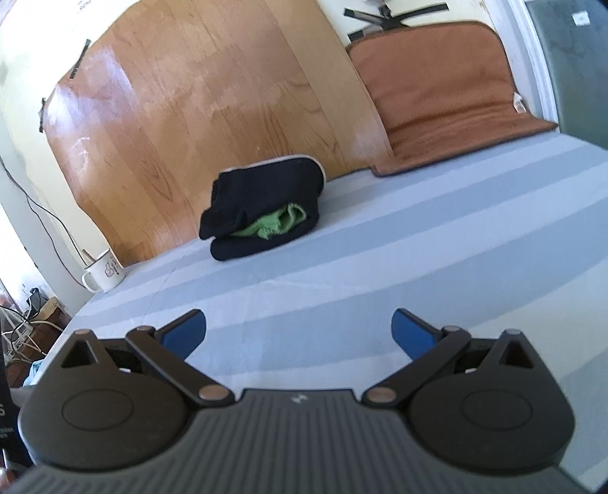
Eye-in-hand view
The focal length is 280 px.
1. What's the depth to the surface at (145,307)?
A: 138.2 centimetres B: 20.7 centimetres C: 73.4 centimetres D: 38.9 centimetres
D
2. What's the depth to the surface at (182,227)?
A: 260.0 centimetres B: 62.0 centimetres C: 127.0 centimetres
B
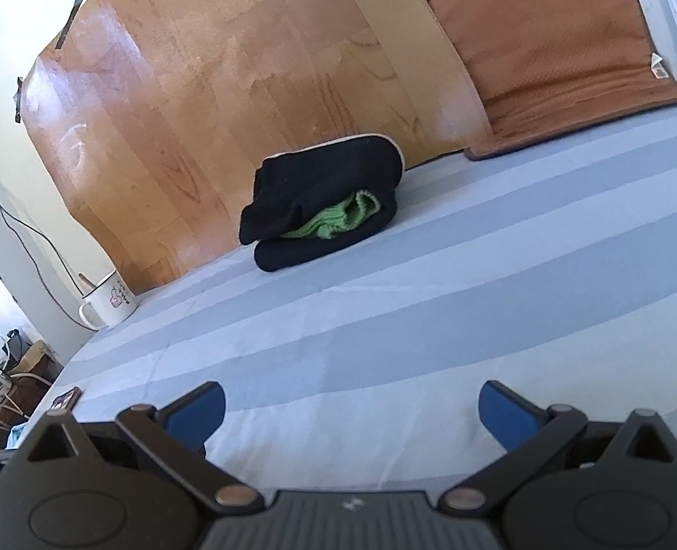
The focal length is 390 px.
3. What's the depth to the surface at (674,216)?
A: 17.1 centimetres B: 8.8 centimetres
A
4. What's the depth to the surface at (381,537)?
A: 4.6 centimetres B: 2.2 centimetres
A
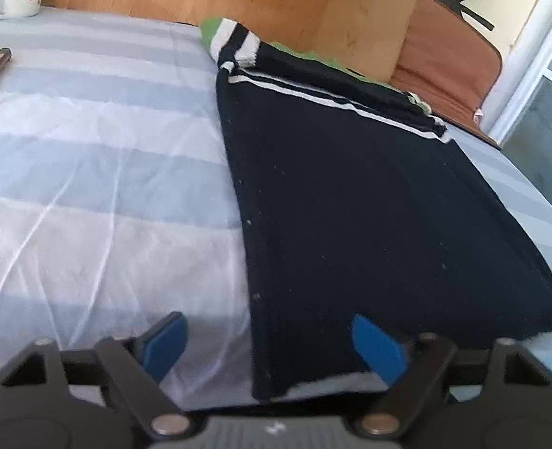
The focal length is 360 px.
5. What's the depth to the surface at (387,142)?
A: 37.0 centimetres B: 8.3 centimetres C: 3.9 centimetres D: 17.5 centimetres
A
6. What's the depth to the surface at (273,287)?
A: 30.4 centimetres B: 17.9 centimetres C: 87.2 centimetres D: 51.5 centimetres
B
